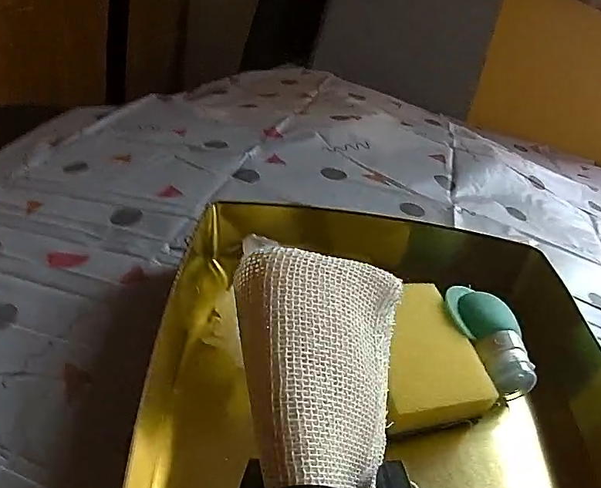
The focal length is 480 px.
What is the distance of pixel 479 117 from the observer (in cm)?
96.3

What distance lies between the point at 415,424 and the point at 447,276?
0.561 ft

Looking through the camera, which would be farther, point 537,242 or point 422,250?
point 537,242

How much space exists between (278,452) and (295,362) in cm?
2.1

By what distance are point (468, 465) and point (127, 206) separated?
365 mm

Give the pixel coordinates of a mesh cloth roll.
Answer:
(315,378)

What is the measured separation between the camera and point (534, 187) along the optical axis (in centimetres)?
63.3

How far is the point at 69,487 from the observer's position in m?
0.20

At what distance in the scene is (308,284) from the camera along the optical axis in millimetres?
115

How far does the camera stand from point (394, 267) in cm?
38.3

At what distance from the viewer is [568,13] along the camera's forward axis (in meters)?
0.84

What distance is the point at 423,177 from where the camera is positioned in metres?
0.57

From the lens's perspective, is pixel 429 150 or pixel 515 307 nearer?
pixel 515 307

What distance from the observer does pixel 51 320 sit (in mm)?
297

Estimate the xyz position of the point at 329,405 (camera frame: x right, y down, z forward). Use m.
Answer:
(0.006, 0.036, 0.102)

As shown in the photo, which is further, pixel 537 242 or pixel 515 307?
pixel 537 242

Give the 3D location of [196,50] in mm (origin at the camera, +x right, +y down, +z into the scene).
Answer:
(-333, -638, 1426)

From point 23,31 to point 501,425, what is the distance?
1.04 m
